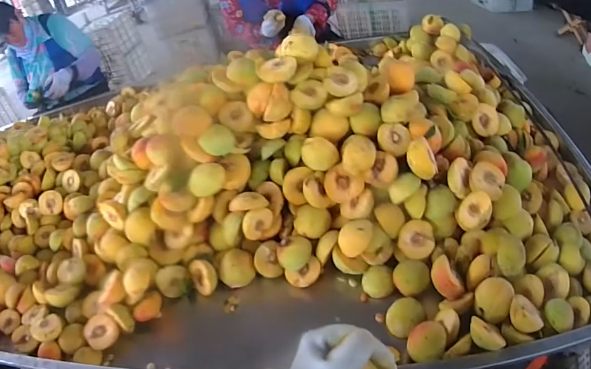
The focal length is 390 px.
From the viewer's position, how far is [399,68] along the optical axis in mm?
705

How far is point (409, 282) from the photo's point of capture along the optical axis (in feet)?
1.849

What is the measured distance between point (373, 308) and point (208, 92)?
1.478 feet

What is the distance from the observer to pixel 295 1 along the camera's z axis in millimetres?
1385

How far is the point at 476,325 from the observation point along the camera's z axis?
0.449 metres

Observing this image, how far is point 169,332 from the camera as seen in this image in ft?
1.943

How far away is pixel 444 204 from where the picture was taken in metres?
0.593

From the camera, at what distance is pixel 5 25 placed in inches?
45.22

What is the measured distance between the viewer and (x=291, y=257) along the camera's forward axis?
0.614m

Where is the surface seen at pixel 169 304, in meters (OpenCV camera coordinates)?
(-0.218, 0.215, 0.642)

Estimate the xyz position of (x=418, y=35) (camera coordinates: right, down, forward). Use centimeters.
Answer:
(39.6, -44.1, 107.2)

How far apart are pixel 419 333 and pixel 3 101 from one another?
244.5 centimetres

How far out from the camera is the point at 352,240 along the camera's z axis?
0.597 metres

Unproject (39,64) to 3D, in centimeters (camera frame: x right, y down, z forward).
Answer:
(-108.3, -56.8, 138.2)

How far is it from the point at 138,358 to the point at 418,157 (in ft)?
1.787

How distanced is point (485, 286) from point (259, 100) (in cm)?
46.8
